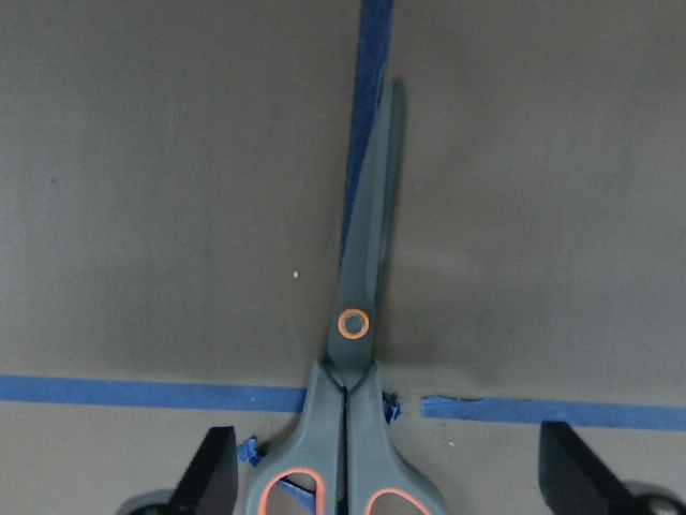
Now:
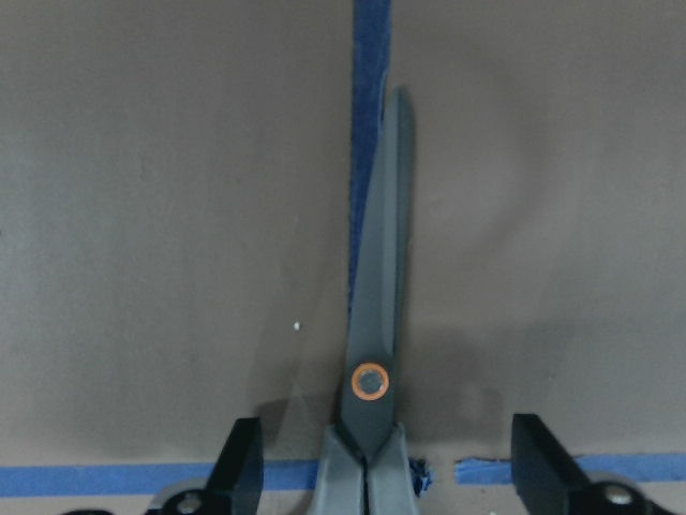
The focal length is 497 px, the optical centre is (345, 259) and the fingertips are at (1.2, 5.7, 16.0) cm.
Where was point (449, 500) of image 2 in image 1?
[415, 430]
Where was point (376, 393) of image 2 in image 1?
[358, 333]
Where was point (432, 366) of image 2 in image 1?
[407, 316]
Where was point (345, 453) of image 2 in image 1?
[329, 382]
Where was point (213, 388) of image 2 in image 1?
[224, 323]
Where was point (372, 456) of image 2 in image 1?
[352, 386]
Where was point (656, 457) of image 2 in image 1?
[594, 406]
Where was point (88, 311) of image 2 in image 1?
[123, 251]
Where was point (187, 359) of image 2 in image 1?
[202, 297]
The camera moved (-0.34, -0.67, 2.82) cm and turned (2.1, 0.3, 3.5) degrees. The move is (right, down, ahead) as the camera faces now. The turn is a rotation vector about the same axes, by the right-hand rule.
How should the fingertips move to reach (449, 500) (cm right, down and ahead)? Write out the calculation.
Match in image 1: (415, 430)
Lens distortion: small
Without the rotation = (415, 430) rotated by (-2.1, -0.3, -3.5) degrees = (424, 446)
Shift in y = 446 - 500 = -54 px
Pixels from centre = 446 - 259 = 187 px
Depth = (focal length · move down - pixels from centre · move ahead) / shift = (497 · (-0.67) - 187 · 2.82) / (-54) = (-332.99 - 527.34) / (-54) = -860.33 / (-54) = 15.9 cm
Right of the camera = (x - centre x) · depth / focal length = (449 - 345) · 15.9 / 497 = 3.3 cm
Down from the camera = (y - centre y) · depth / focal length = (500 - 259) · 15.9 / 497 = 7.7 cm
Offset = (right, down, depth) - fingertips = (3.3, 7.7, 15.9) - (1.2, 5.7, 16.0) = (2.1, 2.0, -0.1) cm
Between the fingers? no
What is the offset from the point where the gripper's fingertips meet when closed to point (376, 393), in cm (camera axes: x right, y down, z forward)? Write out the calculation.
Match in image 1: (358, 333)
Lens distortion: small
Without the rotation = (358, 333) rotated by (-2.1, -0.3, -3.5) degrees = (361, 351)
Shift in y = 351 - 393 = -42 px
Pixels from centre = 351 - 259 = 92 px
Depth = (focal length · move down - pixels from centre · move ahead) / shift = (497 · (-0.67) - 92 · 2.82) / (-42) = (-332.99 - 259.44) / (-42) = -592.43 / (-42) = 14.1 cm
Right of the camera = (x - centre x) · depth / focal length = (376 - 345) · 14.1 / 497 = 0.9 cm
Down from the camera = (y - centre y) · depth / focal length = (393 - 259) · 14.1 / 497 = 3.8 cm
Offset = (right, down, depth) - fingertips = (0.9, 3.8, 14.1) - (1.2, 5.7, 16.0) = (-0.3, -1.9, -1.9) cm
Between the fingers? no
